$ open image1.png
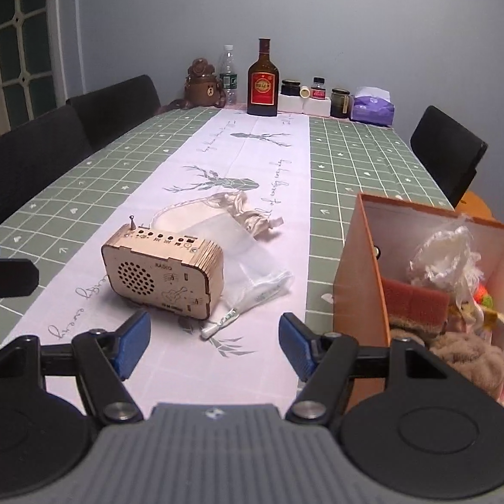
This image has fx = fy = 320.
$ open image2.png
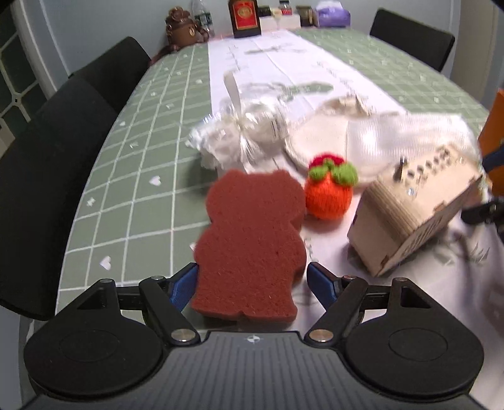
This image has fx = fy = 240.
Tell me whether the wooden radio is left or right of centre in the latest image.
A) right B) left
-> A
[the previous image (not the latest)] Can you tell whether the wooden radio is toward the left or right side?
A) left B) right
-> A
